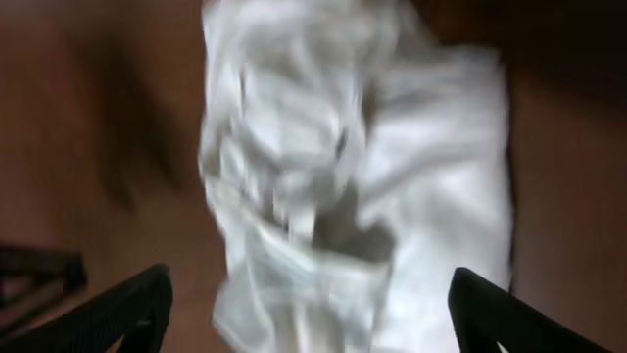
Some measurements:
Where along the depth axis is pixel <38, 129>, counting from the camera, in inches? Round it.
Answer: About 17 inches from the camera.
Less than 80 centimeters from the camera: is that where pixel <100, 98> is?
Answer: Yes.
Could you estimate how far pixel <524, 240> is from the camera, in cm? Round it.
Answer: Around 18 centimeters.
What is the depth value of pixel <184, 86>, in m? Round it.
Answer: It's roughly 0.29 meters from the lens.
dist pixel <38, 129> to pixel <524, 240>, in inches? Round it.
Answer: Best guess: 22 inches.
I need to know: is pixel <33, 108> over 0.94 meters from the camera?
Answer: No.
